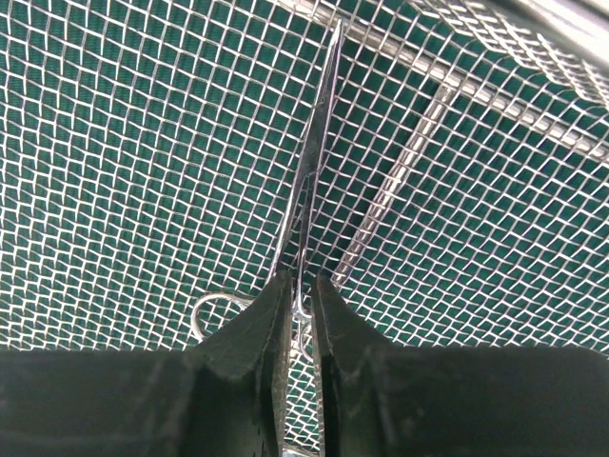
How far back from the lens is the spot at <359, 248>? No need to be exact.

Roughly 0.14 metres.

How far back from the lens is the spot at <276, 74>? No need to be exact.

Roughly 0.12 metres.

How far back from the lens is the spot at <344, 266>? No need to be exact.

Roughly 0.15 metres.

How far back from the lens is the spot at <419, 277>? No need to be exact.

Roughly 0.15 metres.

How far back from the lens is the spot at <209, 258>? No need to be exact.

Roughly 0.15 metres.

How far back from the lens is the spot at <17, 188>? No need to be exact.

Roughly 0.14 metres.

